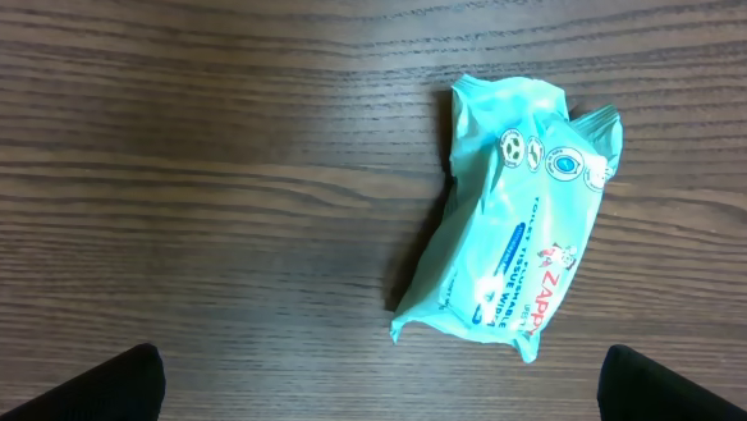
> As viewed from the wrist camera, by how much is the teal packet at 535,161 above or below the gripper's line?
2.3 cm up
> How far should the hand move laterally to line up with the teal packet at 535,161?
6.2 cm to the right
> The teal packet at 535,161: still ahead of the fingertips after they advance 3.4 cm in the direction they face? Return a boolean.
True
